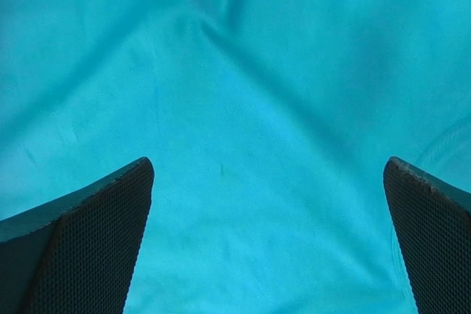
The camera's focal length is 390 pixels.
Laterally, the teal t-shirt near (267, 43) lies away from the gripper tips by 0.3 centimeters to the left.
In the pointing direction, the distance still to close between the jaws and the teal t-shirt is 12.9 centimeters.
